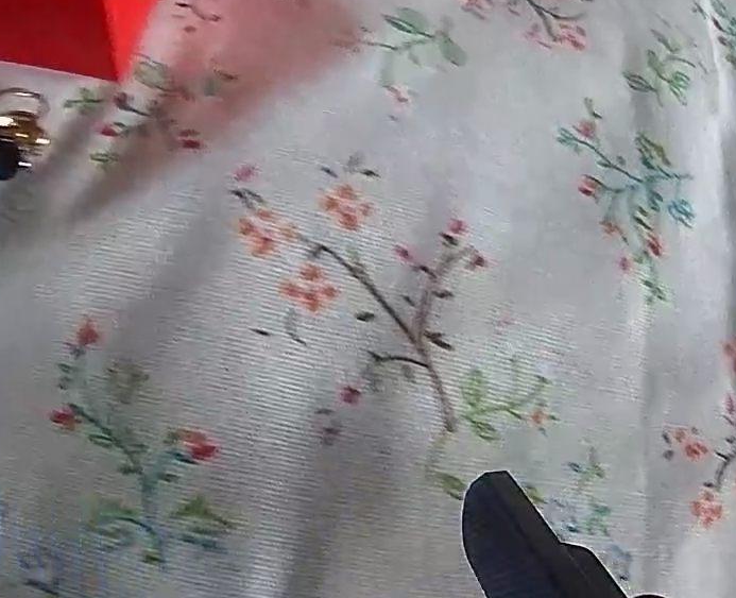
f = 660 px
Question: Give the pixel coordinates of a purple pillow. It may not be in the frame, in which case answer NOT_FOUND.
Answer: NOT_FOUND

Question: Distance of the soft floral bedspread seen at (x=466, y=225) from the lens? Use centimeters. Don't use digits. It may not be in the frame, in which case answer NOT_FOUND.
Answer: Fifteen centimetres.

